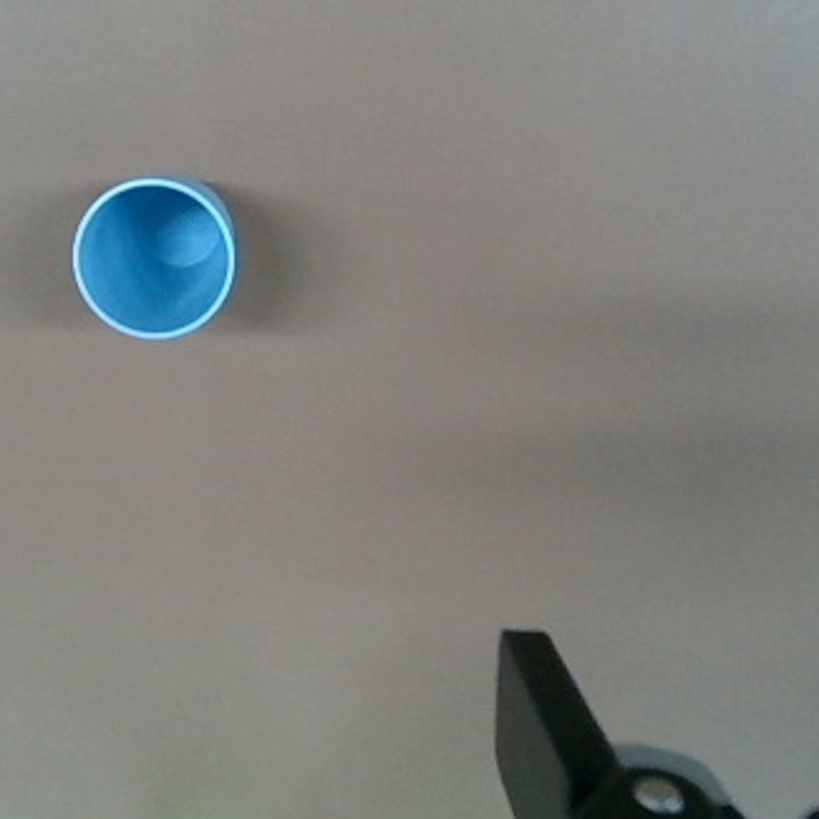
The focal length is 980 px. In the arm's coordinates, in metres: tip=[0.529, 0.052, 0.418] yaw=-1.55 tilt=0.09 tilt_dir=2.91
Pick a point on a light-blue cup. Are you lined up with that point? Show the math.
Light-blue cup: at (154, 243)
Going straight down, the gripper lands at: (277, 250)
Offset right in the image ≈ -0.071 m
Offset up in the image ≈ 0.006 m
Image right, in the arm's axes = (cos(yaw), sin(yaw)) = (cos(-1.55), sin(-1.55)) = (0.021, -1.000)
Image up, in the arm's axes = (-sin(yaw), cos(yaw)) = (1.000, 0.021)
Move = offset right * image right + offset up * image up = -0.071 * (0.021, -1.000) + 0.006 * (1.000, 0.021) = (0.005, 0.071) m
Target = tip + move = (0.529, 0.052) + (0.005, 0.071) = (0.534, 0.123) m
Distance to move = sqrt(0.005^2 + 0.071^2) = 0.071 m
Lined up (within 0.02 m)? 0.071 >= 0.02, so no
